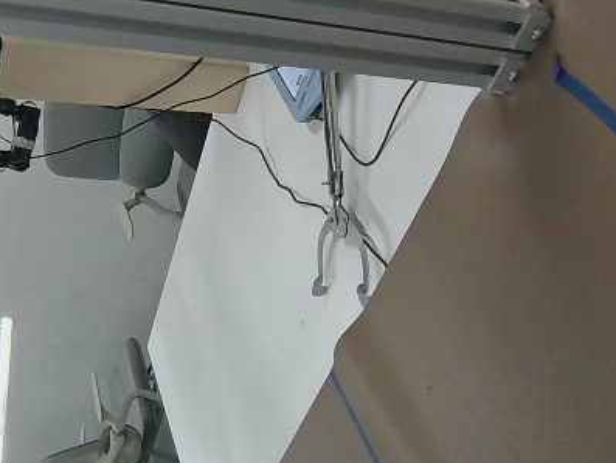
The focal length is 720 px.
Does point (396,384) sit beyond the 30 cm mark from the camera? True or false?

true

What's the camera depth reading for point (342,412)?

about 76.5 cm

I need to know: is point (393,59) over 100 cm from the camera? True or false?

false

From this vantage point, how far off is point (387,123)?

about 87.3 cm

From where the camera sits, does point (306,10) lie nearer than point (487,45)? True or false?

true

